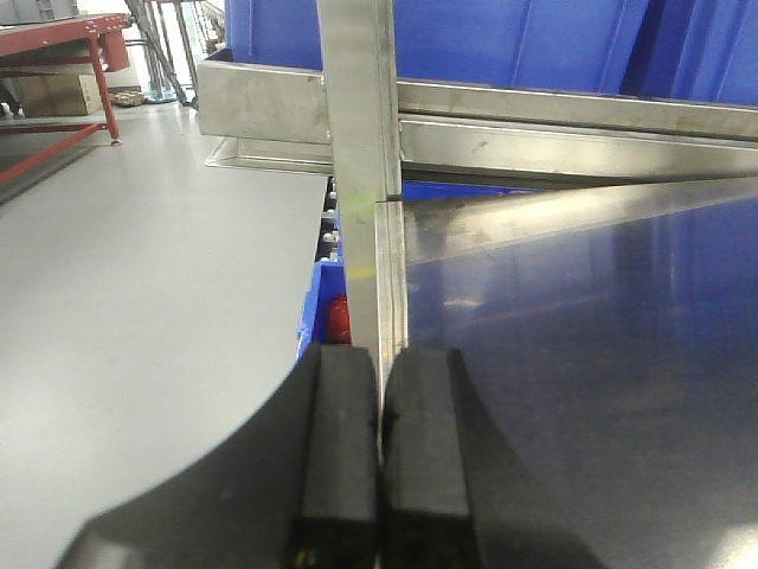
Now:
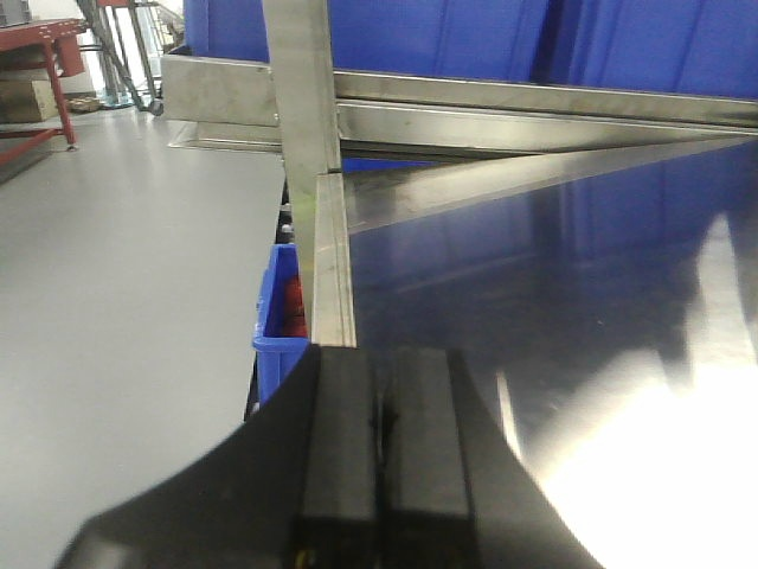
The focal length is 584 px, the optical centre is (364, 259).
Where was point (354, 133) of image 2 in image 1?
[419, 154]
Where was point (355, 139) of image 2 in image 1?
[420, 161]
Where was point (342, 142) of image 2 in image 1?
[405, 164]
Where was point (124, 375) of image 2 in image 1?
[158, 385]
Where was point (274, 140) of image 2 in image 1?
[325, 159]
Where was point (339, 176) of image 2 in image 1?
[399, 204]
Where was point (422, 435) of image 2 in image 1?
on the gripper
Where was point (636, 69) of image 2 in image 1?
[756, 82]
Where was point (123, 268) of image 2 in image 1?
[161, 270]
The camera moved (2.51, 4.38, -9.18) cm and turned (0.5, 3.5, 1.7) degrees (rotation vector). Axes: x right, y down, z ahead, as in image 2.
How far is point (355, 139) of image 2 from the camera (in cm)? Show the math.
Same point in image 1: (420, 161)
Lens distortion: small
Corrected for the turn = (420, 161) rotated by (-0.5, -3.5, -1.7) degrees = (381, 166)
Disparity in y = 166 − 139 = 27 px
Pixels from centre = 166 − 259 = -93 px
Depth = (focal length × move down − pixels from centre × move ahead) ÷ disparity = (584 × 4.38 − (-93) × (-9.18)) ÷ 27 = (2557.92 − 853.74) ÷ 27 = 1704.18 ÷ 27 = 63.1 cm
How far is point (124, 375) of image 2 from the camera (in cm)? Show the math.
Same point in image 1: (158, 385)
Lens distortion: small
Corrected for the turn = (158, 385) rotated by (-0.5, -3.5, -1.7) degrees = (121, 400)
Disparity in y = 400 − 375 = 25 px
Pixels from centre = 400 − 259 = 141 px
Depth = (focal length × move down − pixels from centre × move ahead) ÷ disparity = (584 × 4.38 − 141 × (-9.18)) ÷ 25 = (2557.92 − (-1294.38)) ÷ 25 = 3852.3 ÷ 25 = 154.1 cm
